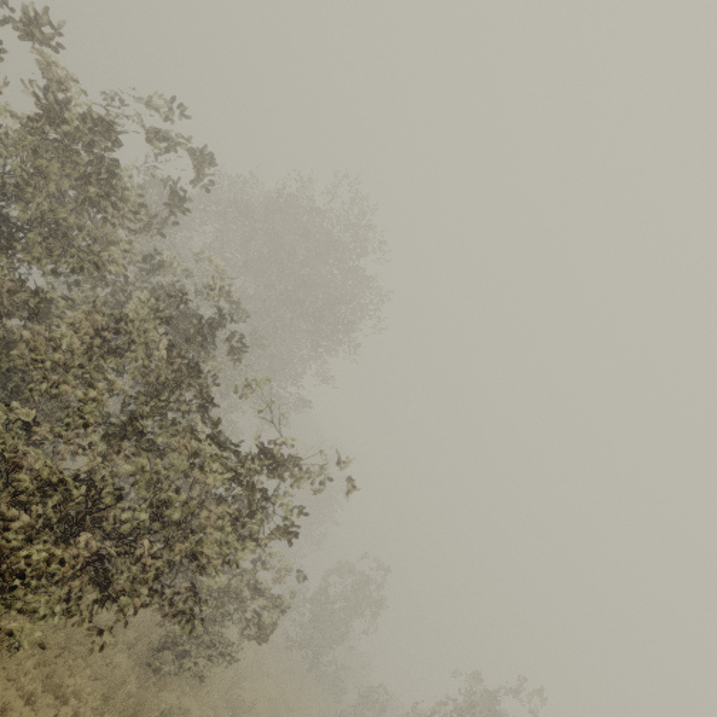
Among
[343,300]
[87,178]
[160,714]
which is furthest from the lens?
[343,300]

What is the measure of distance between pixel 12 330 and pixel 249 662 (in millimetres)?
15347

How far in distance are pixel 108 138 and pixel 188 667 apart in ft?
35.2

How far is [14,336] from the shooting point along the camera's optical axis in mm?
8592

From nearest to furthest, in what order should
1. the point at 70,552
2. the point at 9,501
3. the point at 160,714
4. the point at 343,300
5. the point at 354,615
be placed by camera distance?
the point at 70,552 < the point at 9,501 < the point at 160,714 < the point at 343,300 < the point at 354,615

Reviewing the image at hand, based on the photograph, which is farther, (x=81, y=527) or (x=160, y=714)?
(x=160, y=714)

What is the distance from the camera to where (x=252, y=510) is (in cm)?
702

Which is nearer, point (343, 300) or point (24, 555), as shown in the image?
point (24, 555)

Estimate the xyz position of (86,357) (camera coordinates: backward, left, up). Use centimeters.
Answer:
(-691, 401, -3)

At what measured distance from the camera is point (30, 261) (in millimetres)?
8169

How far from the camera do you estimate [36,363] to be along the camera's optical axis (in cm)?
587

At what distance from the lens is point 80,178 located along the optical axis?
24.6 feet

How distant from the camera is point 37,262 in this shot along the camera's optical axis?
25.3ft

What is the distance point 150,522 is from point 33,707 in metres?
3.81

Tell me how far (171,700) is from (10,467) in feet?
23.7

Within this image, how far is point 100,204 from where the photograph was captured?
7080 millimetres

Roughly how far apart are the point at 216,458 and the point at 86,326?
9.18ft

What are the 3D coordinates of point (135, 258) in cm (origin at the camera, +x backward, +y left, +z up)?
(-975, 458, 201)

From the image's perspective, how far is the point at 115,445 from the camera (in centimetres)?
731

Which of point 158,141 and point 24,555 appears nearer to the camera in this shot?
point 24,555

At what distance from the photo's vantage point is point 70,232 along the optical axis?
26.5 ft

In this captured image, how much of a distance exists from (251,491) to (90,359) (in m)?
3.10

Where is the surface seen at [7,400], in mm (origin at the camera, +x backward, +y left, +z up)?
(-9905, 7408, -943)
